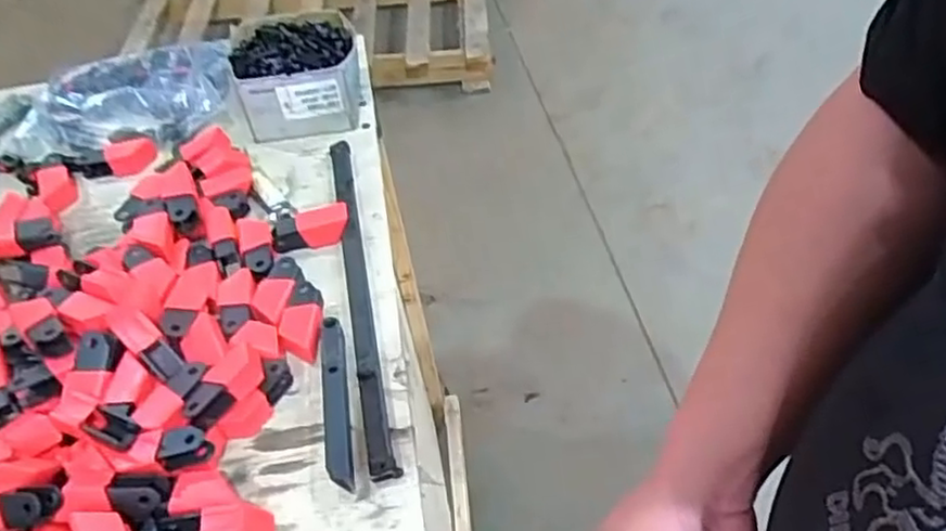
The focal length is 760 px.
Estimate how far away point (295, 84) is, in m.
1.01
